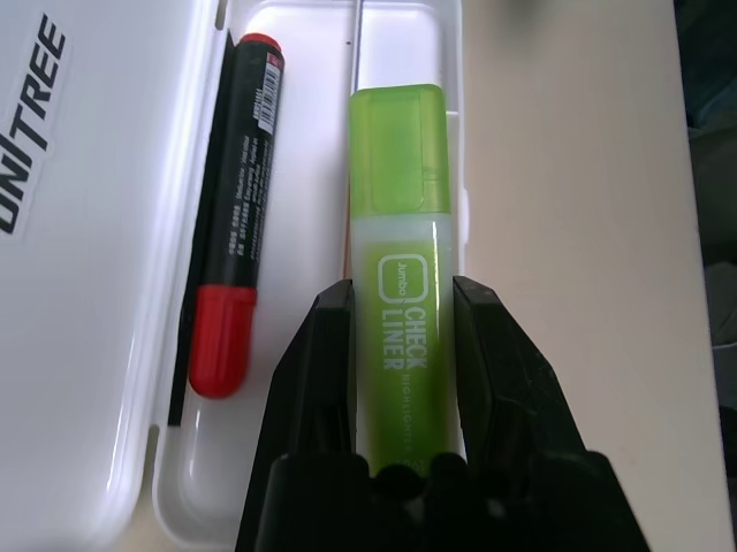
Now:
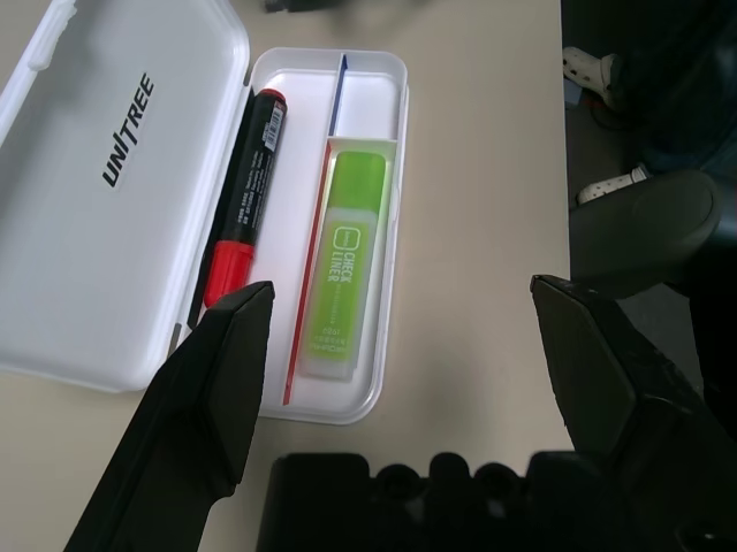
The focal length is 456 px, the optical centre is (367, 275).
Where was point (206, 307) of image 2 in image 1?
[197, 393]
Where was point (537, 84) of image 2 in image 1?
[637, 16]
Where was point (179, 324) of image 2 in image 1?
[155, 427]
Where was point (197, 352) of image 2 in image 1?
on the gripper
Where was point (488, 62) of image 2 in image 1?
out of view
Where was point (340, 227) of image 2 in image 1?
[386, 256]
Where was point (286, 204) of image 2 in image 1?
[296, 215]
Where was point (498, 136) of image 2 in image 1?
[589, 98]
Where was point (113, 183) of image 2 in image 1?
[10, 227]
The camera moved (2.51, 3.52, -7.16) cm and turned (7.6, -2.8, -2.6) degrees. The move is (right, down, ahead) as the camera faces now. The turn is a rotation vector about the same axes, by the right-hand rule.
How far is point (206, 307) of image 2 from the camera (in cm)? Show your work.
In image 1: (197, 393)
Lens distortion: small
Corrected for the turn = (197, 393) rotated by (-7.6, 2.8, 2.6) degrees = (209, 450)
Disparity in y = 450 − 307 = 143 px
Pixels from centre = 450 − 275 = 175 px
Depth = (focal length × move down − pixels from centre × move ahead) / disparity = (456 × 3.52 − 175 × (-7.16)) / 143 = (1605.12 − (-1253)) / 143 = 2858.12 / 143 = 20.0 cm
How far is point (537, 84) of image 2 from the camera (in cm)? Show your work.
In image 1: (637, 16)
Lens distortion: small
Corrected for the turn = (637, 16) rotated by (-7.6, 2.8, 2.6) degrees = (660, 97)
Disparity in x = 660 − 537 = 123 px
Pixels from centre = 660 − 367 = 293 px
Depth = (focal length × move right − pixels from centre × move ahead) / disparity = (456 × 2.51 − 293 × (-7.16)) / 123 = (1144.56 − (-2097.88)) / 123 = 3242.44 / 123 = 26.4 cm
